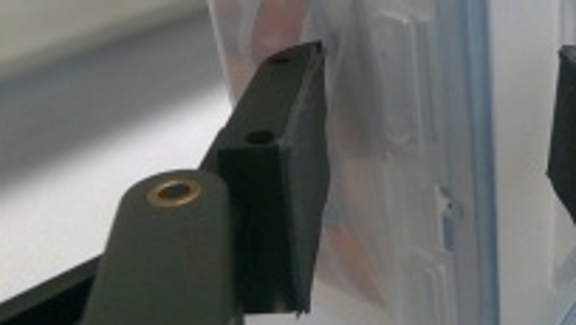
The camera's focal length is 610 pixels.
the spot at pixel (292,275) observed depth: 87 mm.
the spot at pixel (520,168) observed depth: 127 mm.
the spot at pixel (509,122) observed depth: 116 mm.
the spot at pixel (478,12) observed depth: 92 mm.
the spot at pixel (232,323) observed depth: 63 mm.
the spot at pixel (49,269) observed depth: 219 mm.
